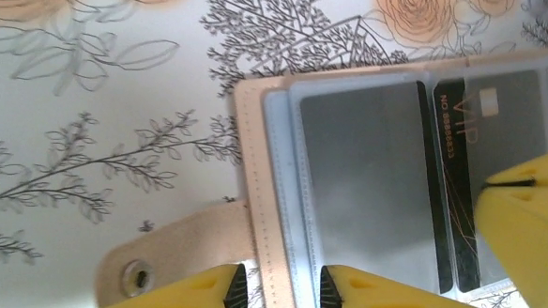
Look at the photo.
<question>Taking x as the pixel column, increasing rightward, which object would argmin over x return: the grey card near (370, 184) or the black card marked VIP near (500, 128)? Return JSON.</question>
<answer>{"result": "the grey card"}</answer>
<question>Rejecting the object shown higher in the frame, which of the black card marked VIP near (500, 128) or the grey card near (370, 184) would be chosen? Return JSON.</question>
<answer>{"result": "the grey card"}</answer>
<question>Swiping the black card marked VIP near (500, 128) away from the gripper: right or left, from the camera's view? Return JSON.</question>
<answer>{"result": "right"}</answer>
